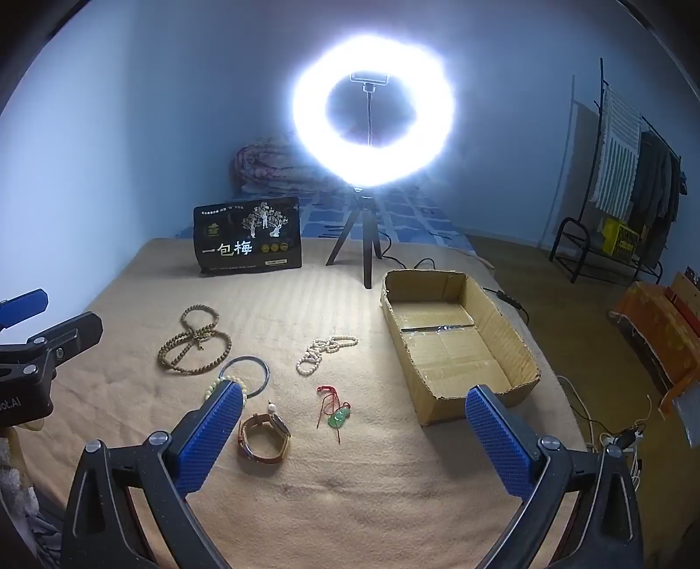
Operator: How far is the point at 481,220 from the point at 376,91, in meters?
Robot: 1.707 meters
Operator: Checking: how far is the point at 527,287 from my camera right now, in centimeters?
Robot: 126.9 centimeters
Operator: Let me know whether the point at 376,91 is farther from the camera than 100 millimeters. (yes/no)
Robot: Yes
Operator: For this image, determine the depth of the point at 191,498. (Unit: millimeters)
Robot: 191 millimeters
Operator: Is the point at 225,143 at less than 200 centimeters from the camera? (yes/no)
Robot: Yes
